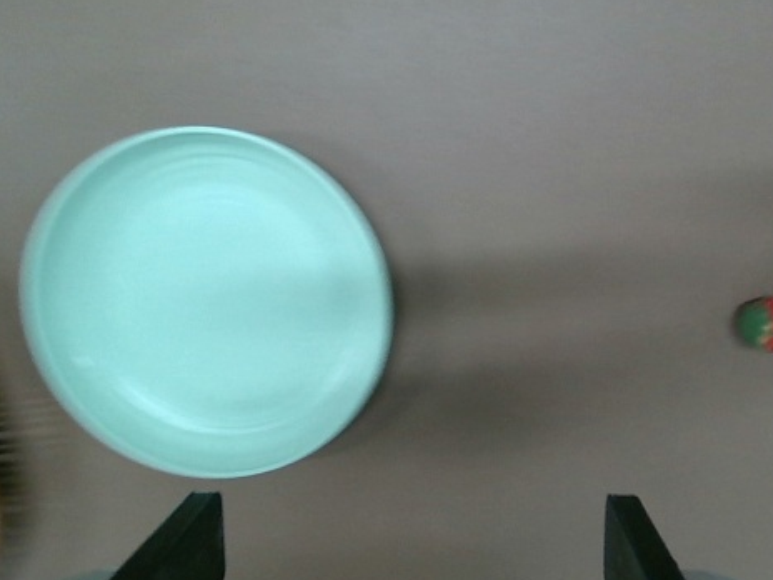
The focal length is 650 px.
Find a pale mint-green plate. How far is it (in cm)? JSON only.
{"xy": [209, 290], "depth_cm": 37.2}
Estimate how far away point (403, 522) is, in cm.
40.3
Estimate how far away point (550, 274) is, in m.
0.38
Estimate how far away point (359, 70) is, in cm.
35.6
